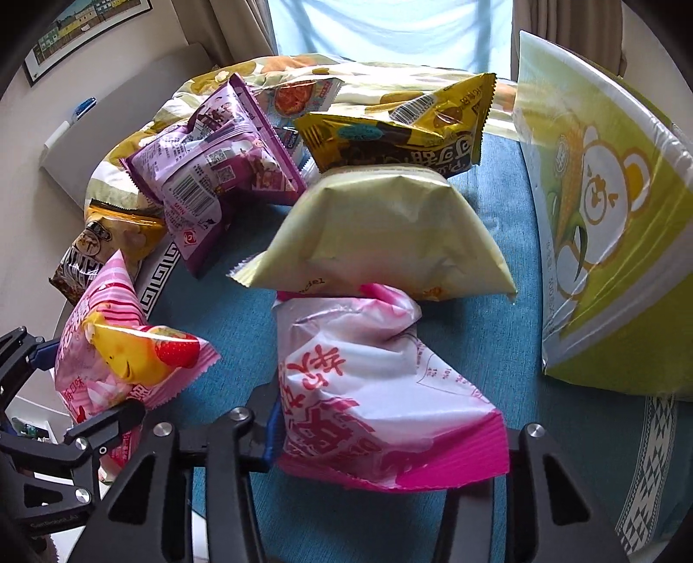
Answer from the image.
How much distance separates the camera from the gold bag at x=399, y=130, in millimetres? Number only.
105
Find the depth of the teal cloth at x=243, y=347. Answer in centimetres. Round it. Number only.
15
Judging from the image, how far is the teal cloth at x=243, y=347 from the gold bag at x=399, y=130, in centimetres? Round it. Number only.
14
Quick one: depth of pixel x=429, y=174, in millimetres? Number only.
97
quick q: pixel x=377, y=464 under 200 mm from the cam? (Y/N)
Y
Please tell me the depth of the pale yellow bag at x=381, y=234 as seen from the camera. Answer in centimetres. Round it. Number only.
10
